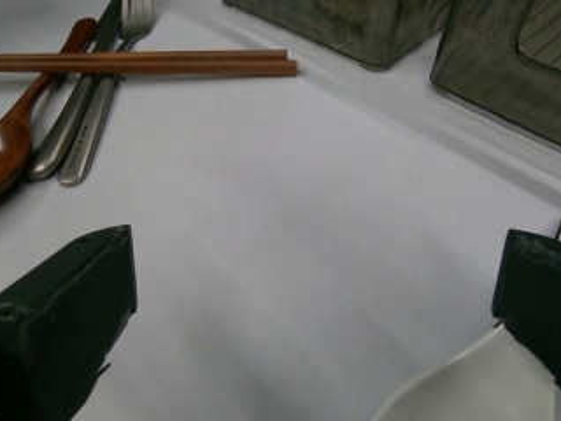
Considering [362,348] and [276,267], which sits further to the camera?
[276,267]

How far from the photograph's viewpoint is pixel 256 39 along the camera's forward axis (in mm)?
243

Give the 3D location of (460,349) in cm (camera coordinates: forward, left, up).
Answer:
(12.0, -5.6, -4.4)

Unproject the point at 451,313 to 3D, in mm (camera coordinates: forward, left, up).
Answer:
(128, -57, -34)

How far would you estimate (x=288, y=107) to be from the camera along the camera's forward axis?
0.653 ft

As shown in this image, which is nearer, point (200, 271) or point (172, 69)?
point (200, 271)

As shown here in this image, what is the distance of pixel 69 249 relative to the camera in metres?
0.072

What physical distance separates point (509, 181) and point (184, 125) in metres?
0.153

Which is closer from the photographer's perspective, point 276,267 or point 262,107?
point 276,267

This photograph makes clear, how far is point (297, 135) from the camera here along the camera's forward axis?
0.609ft

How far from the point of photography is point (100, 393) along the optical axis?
119 millimetres

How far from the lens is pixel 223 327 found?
5.13 inches

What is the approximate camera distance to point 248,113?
0.199m

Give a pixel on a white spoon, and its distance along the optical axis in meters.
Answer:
(482,376), 0.107 meters

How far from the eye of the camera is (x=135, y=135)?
0.195 m

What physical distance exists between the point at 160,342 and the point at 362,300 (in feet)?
0.231

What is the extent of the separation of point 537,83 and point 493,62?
0.065ft

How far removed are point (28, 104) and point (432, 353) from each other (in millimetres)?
224
